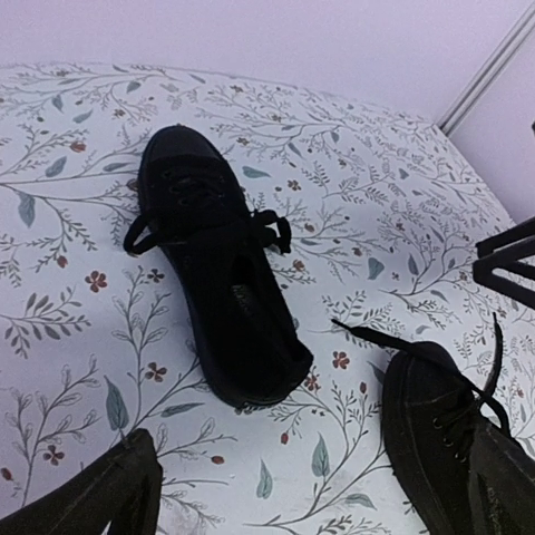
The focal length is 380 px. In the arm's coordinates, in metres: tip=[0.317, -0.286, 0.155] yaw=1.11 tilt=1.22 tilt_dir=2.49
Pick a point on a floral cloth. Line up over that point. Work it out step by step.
Floral cloth: at (77, 356)
Where the gripper would land: (199, 493)
Gap right in the picture ≈ -0.092 m
Gap up in the picture ≈ 0.067 m
Picture right, in the arm's axes = (cos(yaw), sin(yaw)) = (cos(1.11), sin(1.11)) = (0.445, 0.896)
Picture up, in the arm's axes = (-sin(yaw), cos(yaw)) = (-0.896, 0.445)
Move = gap right · picture right + gap up · picture up = -0.092 · (0.445, 0.896) + 0.067 · (-0.896, 0.445) = (-0.101, -0.053) m
Goal = tip + move = (0.317, -0.286) + (-0.101, -0.053) = (0.216, -0.339) m
Distance to move = √((-0.101)² + (-0.053)²) = 0.114 m
Lined up to begin with (within 0.02 m)? 0.114 ≥ 0.02, so no
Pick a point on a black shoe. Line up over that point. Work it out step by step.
Black shoe: at (196, 214)
Where the gripper would land: (199, 493)
Gap right in the picture ≈ -0.043 m
Gap up in the picture ≈ 0.168 m
Picture right, in the arm's axes = (cos(yaw), sin(yaw)) = (cos(1.11), sin(1.11)) = (0.445, 0.896)
Picture up, in the arm's axes = (-sin(yaw), cos(yaw)) = (-0.896, 0.445)
Move = gap right · picture right + gap up · picture up = -0.043 · (0.445, 0.896) + 0.168 · (-0.896, 0.445) = (-0.170, 0.036) m
Goal = tip + move = (0.317, -0.286) + (-0.170, 0.036) = (0.147, -0.250) m
Distance to move = √((-0.170)² + 0.036²) = 0.174 m
Lined up to begin with (within 0.02 m)? 0.174 ≥ 0.02, so no
